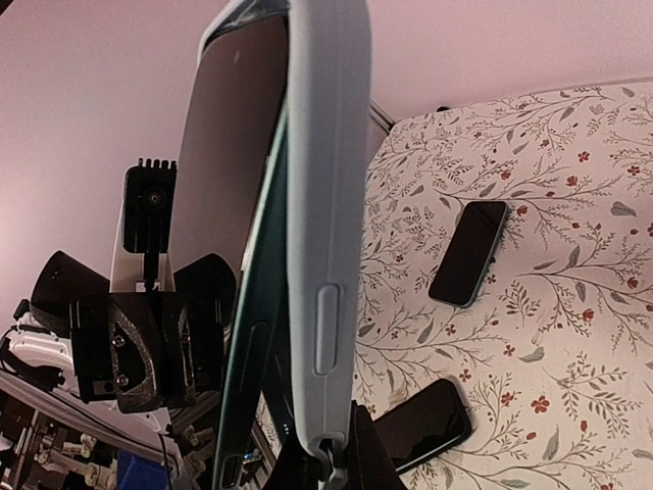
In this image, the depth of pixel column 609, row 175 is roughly 30 centimeters.
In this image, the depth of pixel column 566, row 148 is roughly 36 centimeters.
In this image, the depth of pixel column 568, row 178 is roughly 34 centimeters.
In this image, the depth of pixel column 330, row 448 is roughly 7 centimeters.
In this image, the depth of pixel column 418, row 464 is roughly 30 centimeters.
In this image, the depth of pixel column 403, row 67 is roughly 63 centimeters.
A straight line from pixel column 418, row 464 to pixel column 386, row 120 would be 77 centimeters long.
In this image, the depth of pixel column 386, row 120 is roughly 84 centimeters.
